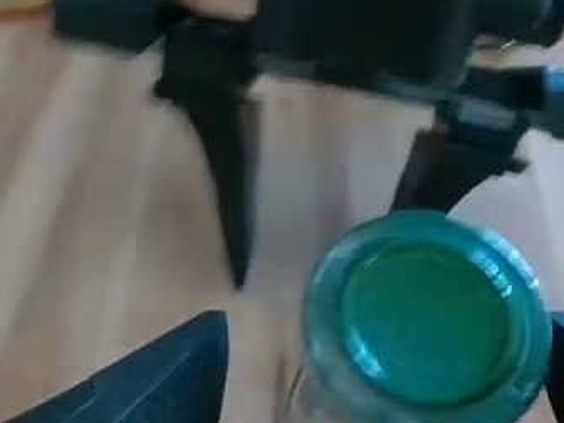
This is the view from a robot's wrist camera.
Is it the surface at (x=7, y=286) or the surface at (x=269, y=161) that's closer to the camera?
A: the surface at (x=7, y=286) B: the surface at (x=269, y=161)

A

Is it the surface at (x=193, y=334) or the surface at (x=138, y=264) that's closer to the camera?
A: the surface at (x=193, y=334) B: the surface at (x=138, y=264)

A

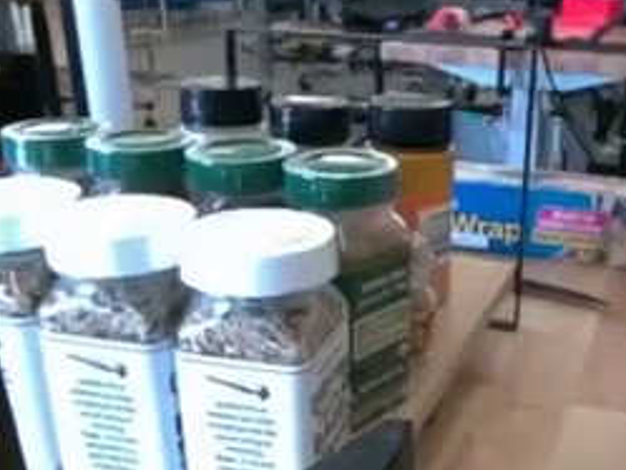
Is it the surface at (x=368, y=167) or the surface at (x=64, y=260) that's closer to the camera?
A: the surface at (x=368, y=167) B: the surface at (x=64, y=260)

B

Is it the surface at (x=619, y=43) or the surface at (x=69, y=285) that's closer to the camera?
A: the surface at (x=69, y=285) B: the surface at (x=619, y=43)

A

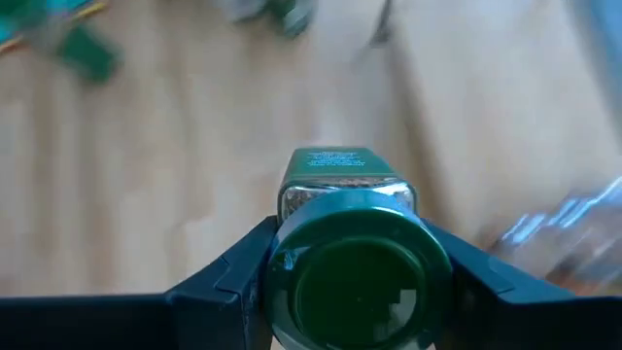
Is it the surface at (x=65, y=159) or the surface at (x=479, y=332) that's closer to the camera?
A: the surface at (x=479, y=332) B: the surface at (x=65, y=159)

A

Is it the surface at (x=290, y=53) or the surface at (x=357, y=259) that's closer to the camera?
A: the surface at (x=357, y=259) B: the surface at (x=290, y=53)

A

